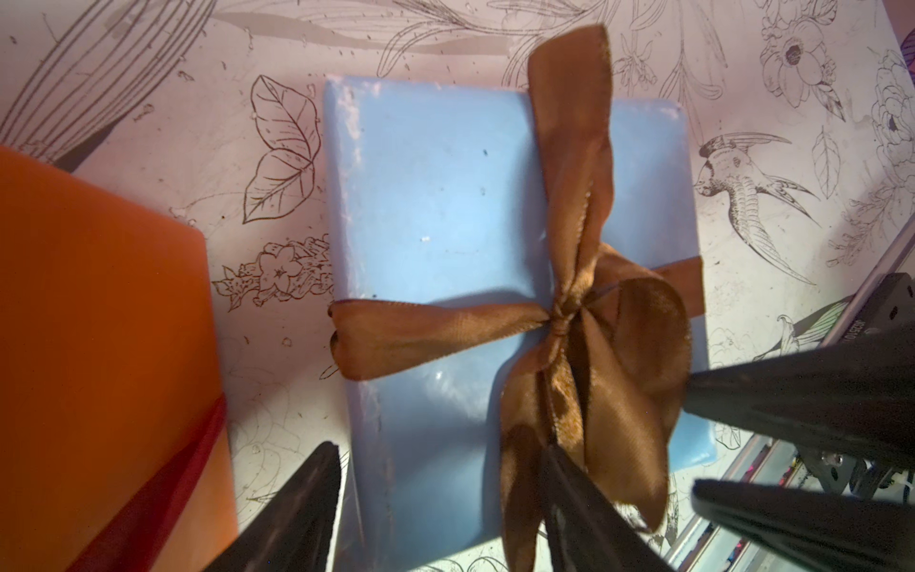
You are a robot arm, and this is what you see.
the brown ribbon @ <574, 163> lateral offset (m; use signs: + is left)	-0.038
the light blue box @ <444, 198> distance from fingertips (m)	0.073
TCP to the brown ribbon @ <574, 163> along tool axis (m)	0.035
